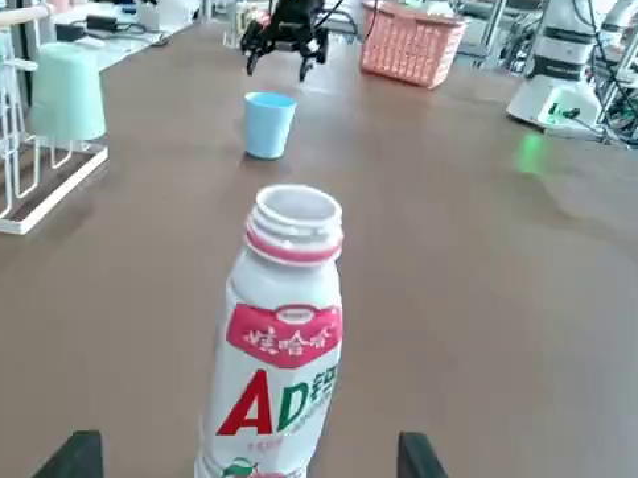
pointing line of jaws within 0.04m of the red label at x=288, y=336 Yes
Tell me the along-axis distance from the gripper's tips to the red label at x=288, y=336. 0.060m or so.
